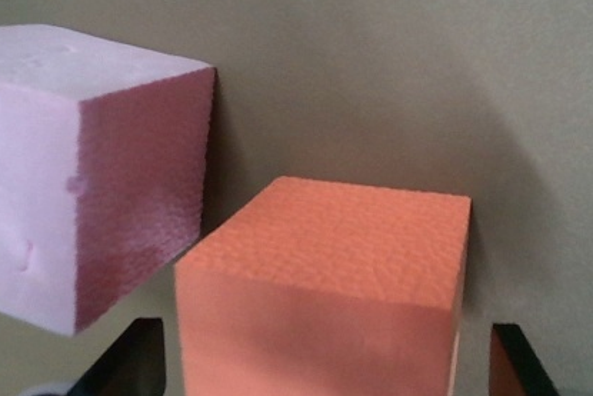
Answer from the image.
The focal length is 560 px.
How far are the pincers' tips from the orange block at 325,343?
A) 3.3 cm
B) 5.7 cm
B

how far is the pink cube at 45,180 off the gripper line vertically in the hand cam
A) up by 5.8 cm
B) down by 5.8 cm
A

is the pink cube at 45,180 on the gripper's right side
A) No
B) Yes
A

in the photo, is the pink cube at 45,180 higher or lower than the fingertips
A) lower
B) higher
B

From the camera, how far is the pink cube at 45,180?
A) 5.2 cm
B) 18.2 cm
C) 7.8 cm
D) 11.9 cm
D

